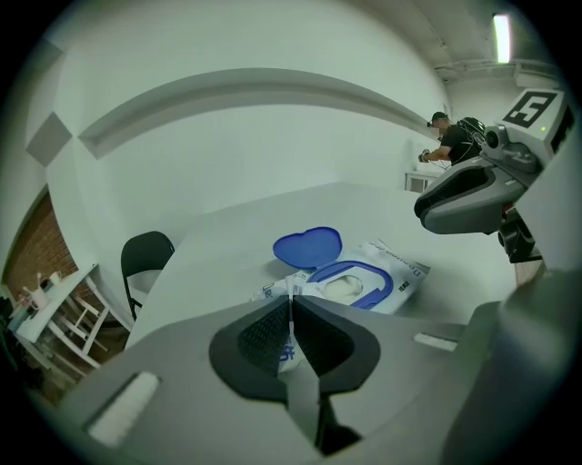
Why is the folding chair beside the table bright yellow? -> The chair beside the table is actually black, not yellow.
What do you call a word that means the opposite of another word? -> A word with the opposite meaning is called an antonym.
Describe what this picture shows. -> A gripper reaches over a white table holding a wipes pack with an open blue lid, with another robot arm at the right, a black chair at the left and a person in dark clothes in the background.
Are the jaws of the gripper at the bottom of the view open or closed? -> Closed or nearly closed
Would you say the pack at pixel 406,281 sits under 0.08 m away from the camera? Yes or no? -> No
